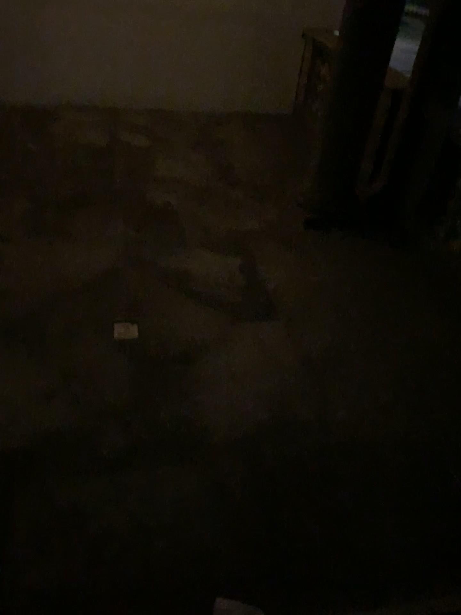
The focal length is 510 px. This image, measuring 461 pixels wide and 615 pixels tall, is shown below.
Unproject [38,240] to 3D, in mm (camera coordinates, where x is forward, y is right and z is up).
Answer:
(3709, -1397, 443)

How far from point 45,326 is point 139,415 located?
2.85ft

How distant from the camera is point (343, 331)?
320 centimetres

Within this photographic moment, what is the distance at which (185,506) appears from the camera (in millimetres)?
2145

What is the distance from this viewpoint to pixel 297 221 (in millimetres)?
4359

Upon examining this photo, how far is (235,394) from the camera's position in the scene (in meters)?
2.69

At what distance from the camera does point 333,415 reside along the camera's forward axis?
265 centimetres

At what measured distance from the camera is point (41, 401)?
99.1 inches

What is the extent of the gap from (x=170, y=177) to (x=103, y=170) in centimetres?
63

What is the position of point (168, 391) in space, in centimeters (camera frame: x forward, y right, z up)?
(266, -32, -48)

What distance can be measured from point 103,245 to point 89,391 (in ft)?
4.76

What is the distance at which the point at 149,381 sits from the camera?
2.70 meters

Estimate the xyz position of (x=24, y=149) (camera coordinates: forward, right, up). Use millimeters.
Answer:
(4930, -1997, 1475)

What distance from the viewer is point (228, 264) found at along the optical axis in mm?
3703

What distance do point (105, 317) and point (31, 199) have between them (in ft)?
5.56

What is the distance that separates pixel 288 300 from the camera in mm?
3414

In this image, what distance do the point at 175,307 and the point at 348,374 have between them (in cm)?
114
